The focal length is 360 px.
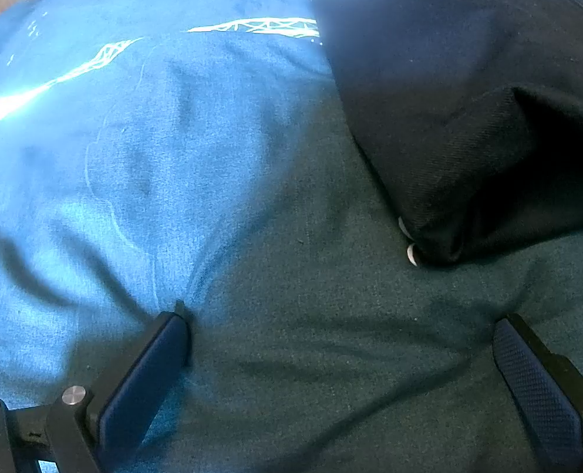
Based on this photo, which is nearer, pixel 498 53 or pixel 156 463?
pixel 156 463

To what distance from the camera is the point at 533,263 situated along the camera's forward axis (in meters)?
0.100

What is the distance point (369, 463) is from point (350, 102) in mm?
131

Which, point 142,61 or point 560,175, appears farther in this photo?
point 142,61

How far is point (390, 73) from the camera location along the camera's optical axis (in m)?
0.128

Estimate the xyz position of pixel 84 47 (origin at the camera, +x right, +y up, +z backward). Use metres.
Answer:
(-0.184, 0.154, -0.241)

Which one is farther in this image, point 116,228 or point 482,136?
point 116,228

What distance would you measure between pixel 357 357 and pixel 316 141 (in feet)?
0.275

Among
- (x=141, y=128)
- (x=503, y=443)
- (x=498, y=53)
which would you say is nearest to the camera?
(x=503, y=443)

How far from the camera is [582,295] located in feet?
0.297

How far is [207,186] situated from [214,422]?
3.18 inches

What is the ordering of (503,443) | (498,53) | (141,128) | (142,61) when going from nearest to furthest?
(503,443) < (498,53) < (141,128) < (142,61)

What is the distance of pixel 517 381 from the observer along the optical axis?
77 mm

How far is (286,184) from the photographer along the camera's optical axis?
0.128 m

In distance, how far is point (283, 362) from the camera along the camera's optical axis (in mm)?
96

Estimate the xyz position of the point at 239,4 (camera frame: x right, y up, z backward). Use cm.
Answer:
(-4.8, 18.2, -24.4)

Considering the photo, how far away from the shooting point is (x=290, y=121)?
14.6cm

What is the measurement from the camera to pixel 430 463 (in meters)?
0.076

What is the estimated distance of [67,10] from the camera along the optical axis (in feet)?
1.133

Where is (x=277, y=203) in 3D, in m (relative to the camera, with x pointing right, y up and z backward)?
(-0.005, 0.011, -0.124)

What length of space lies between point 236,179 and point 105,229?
5.4 cm

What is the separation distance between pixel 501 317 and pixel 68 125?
0.718ft

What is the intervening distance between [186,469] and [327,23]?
8.34 inches
